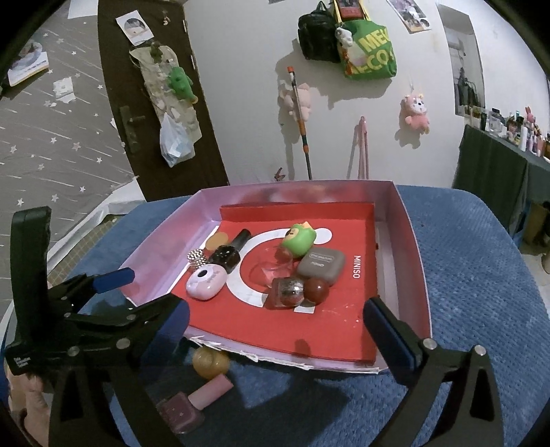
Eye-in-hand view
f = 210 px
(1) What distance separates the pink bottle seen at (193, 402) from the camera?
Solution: 12.9 cm
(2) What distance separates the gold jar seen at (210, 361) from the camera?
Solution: 16.1 cm
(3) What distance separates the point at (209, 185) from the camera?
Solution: 143.3 cm
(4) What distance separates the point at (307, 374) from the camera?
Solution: 15.2 cm
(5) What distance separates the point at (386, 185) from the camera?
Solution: 24.8 cm
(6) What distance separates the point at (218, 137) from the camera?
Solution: 145.1 cm
